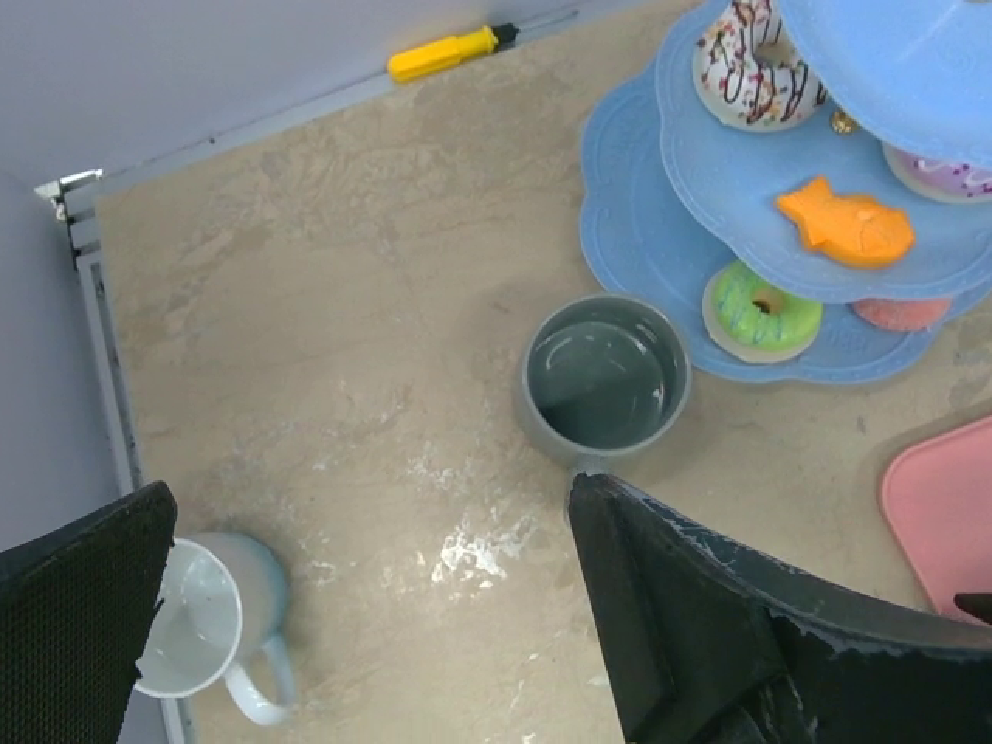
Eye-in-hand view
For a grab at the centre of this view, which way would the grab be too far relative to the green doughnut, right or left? Left
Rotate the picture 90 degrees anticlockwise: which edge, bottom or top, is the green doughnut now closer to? Top
